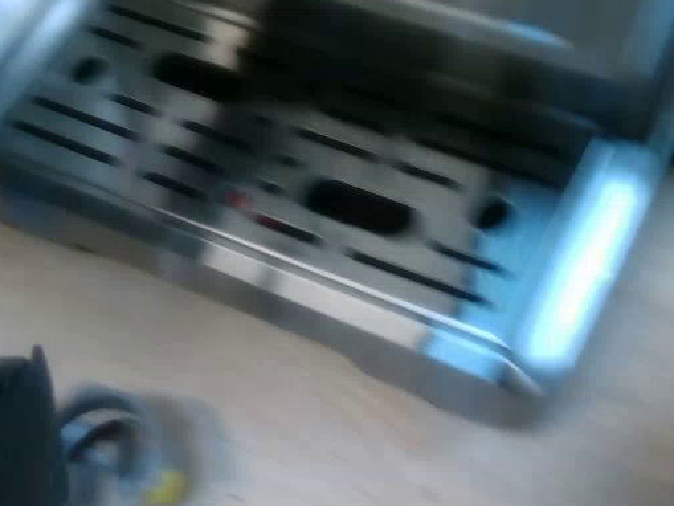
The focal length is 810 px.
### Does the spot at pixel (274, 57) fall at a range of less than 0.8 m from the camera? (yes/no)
yes

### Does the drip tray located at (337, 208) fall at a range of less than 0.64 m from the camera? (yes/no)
yes

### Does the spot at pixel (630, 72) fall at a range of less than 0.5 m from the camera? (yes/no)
yes

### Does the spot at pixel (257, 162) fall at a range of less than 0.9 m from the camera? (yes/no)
yes

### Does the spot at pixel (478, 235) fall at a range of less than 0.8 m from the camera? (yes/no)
yes

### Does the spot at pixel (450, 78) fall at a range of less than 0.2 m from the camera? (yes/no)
no

